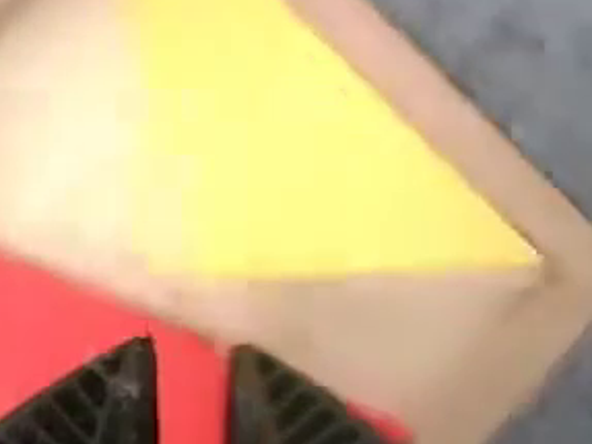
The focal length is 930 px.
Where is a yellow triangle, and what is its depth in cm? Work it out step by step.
Position in the image: (293, 174)
Endpoints: (144, 251), (338, 56)
Span in pixels = sqrt((338 - 144)**2 + (251 - 56)**2) = 275 px
Real span ~ 4.8 cm
Distance from the camera = focal length * real span / span in pixels = 930 * 4.8 / 275 = 16.2 cm
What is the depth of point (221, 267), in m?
0.165
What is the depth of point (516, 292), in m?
0.173
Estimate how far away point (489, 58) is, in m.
0.170
